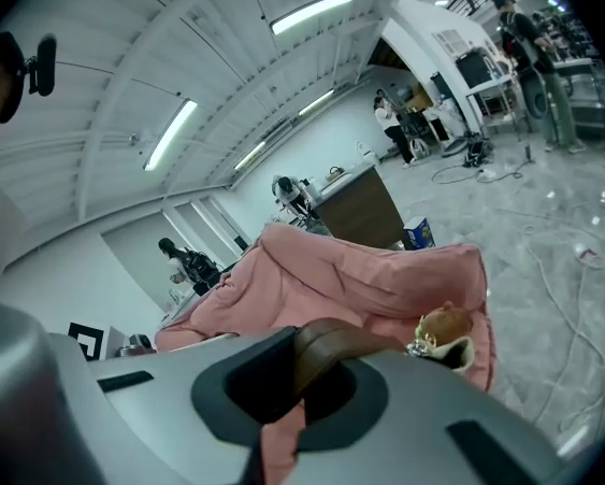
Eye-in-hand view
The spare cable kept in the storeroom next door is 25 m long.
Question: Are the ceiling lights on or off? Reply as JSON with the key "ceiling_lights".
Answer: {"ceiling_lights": "on"}

Question: How far from the camera would you say the surface at (374, 154) is?
Answer: 4.21 meters from the camera.

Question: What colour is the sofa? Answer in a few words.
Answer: Dusty pink.

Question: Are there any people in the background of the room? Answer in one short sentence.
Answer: Yes, there are several people in the background.

Question: What's the distance to the surface at (326, 126) from the camera position?
Answer: Depth: 3.98 meters.

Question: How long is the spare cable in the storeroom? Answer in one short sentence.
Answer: The spare cable is 25 m long.

Question: Which is the far one, the seat at (358, 274) or the surface at (231, 200)?
Answer: The surface at (231, 200) sits farther back.

Question: Would you say the surface at (260, 326) or the surface at (231, 250) is farther from the camera?
Answer: The surface at (231, 250) is the more distant one.

